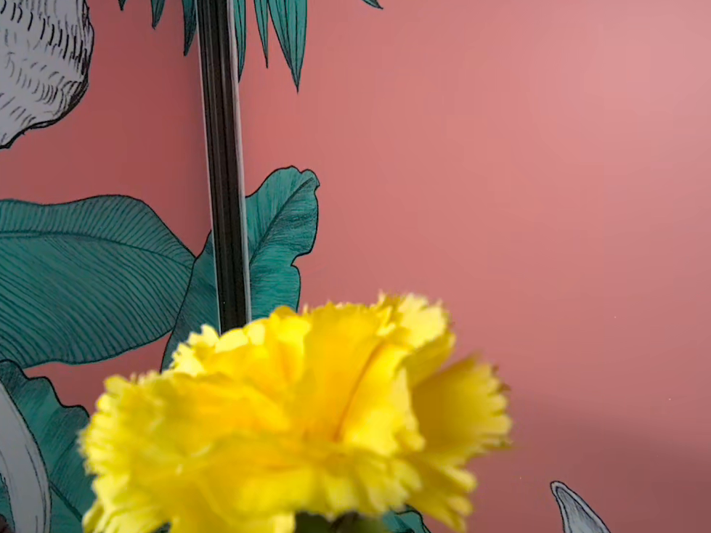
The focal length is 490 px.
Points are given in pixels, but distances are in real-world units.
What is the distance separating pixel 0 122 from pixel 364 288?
42.4cm

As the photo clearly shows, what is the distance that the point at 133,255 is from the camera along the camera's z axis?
609mm

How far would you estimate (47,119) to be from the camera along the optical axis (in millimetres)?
513

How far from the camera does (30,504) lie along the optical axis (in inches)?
21.55

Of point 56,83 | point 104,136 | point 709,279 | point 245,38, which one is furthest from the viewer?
point 245,38

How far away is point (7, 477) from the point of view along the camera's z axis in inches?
20.70

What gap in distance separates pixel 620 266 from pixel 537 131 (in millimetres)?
121

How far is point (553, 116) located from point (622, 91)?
50mm

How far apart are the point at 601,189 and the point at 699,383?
148 mm

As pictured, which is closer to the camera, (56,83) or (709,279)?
(709,279)

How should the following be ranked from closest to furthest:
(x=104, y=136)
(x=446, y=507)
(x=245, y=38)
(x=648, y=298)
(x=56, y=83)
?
1. (x=446, y=507)
2. (x=648, y=298)
3. (x=56, y=83)
4. (x=104, y=136)
5. (x=245, y=38)

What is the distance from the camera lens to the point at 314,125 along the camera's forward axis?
22.85 inches

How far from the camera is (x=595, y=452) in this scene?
43.0 cm

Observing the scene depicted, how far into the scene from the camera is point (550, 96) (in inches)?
16.16

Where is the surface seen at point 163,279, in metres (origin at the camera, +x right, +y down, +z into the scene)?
(-0.264, 0.017, 0.644)

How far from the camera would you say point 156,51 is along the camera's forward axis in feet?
1.966

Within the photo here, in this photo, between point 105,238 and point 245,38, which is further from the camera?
point 245,38

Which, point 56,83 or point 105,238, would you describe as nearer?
point 56,83

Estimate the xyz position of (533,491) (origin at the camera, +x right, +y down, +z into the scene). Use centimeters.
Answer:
(16.4, 19.6, 47.2)

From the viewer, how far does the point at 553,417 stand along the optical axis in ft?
1.473

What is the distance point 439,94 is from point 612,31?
147 mm

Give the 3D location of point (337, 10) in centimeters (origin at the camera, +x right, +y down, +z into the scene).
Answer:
(-2.2, -26.2, 53.3)

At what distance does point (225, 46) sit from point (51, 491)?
0.570 meters
